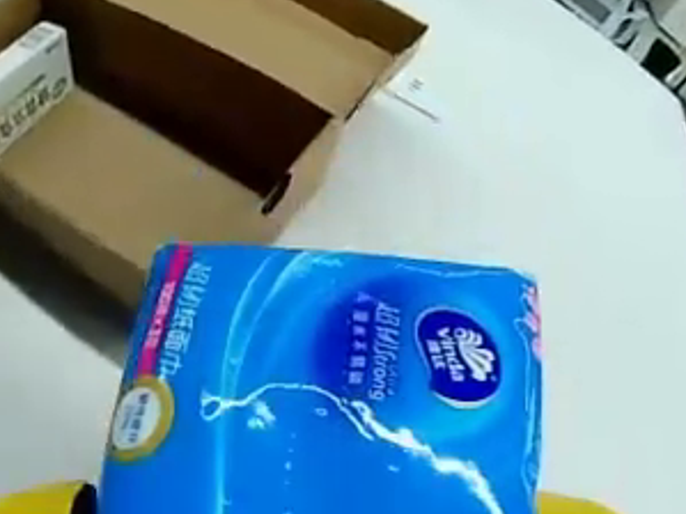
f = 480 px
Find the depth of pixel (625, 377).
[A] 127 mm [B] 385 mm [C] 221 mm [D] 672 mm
B
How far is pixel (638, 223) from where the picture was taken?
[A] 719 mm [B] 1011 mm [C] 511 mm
C
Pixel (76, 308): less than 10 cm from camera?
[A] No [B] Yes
A
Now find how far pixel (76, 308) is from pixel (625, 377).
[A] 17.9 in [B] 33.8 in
A
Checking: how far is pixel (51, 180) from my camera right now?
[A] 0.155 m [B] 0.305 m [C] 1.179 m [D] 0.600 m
B
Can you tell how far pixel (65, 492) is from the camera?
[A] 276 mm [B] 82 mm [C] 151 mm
B
